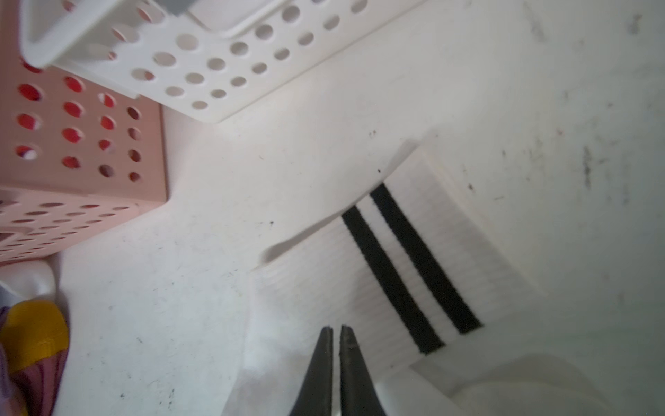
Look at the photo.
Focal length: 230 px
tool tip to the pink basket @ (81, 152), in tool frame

13.8 centimetres to the left, 5.5 centimetres up, 6.2 centimetres forward

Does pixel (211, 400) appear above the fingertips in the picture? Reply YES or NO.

NO

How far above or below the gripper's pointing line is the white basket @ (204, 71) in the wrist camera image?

9.2 centimetres up

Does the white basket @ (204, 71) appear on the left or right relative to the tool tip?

left

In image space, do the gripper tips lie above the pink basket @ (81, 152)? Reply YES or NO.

NO

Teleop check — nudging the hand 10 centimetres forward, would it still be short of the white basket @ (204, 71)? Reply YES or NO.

NO

